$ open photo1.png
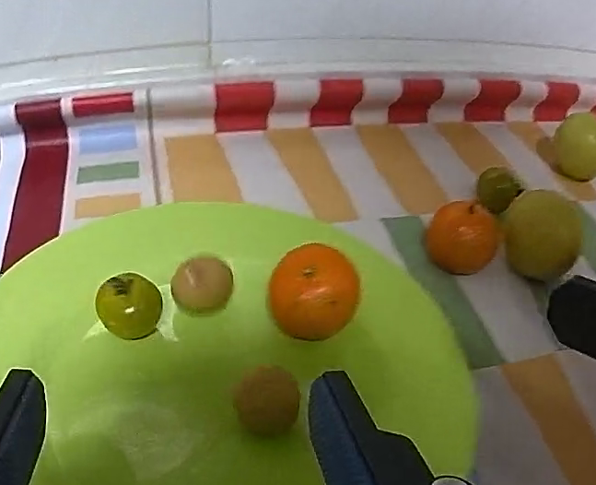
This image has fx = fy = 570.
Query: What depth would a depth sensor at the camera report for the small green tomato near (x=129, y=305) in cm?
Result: 23.4cm
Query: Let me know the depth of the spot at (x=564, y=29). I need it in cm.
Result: 44.3cm
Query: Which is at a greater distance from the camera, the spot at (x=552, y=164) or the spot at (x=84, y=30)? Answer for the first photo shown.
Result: the spot at (x=552, y=164)
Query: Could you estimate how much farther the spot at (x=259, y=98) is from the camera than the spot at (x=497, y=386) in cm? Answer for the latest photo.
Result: 12.9cm
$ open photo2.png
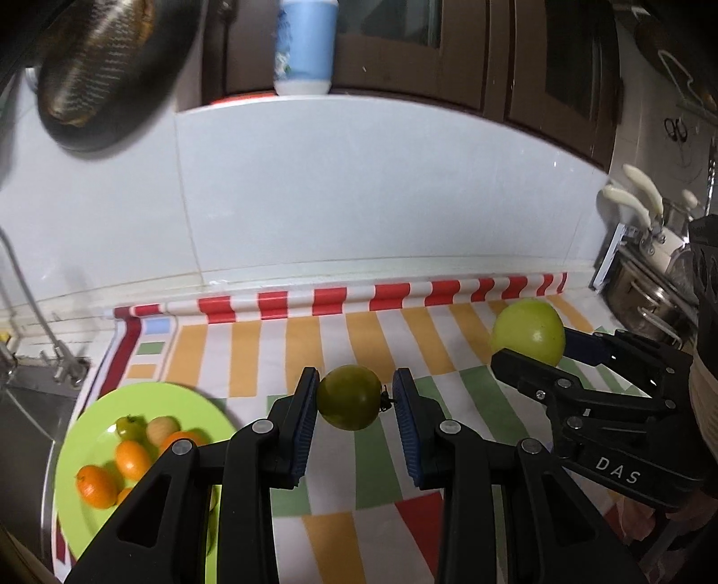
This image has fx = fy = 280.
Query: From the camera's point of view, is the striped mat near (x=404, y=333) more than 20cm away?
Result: yes
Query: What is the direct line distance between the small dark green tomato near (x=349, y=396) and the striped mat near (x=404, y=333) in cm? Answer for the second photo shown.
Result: 22.6cm
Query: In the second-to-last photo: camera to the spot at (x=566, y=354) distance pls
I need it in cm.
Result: 26.9cm
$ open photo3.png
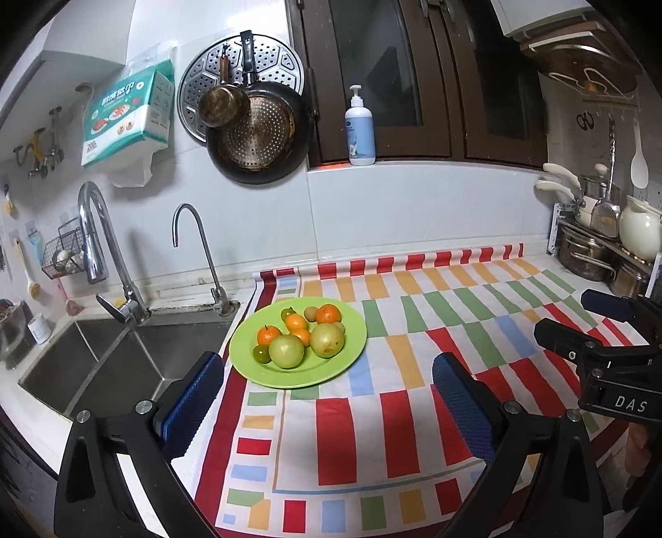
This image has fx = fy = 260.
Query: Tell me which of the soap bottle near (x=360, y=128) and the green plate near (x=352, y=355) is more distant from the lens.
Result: the soap bottle
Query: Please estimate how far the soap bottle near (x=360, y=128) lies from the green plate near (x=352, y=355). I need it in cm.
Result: 44.5cm
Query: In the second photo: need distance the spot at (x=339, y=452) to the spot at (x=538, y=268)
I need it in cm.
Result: 41.1cm
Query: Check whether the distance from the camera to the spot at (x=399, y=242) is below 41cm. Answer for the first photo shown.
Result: yes
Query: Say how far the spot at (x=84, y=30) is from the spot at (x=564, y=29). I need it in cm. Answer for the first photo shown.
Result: 40.0cm
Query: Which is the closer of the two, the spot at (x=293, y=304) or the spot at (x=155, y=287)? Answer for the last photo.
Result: the spot at (x=293, y=304)
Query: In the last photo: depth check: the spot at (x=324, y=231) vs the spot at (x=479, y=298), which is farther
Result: the spot at (x=324, y=231)
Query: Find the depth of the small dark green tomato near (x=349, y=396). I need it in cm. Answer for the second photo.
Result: 10.0cm
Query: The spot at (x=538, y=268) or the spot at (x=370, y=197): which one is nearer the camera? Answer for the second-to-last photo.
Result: the spot at (x=370, y=197)
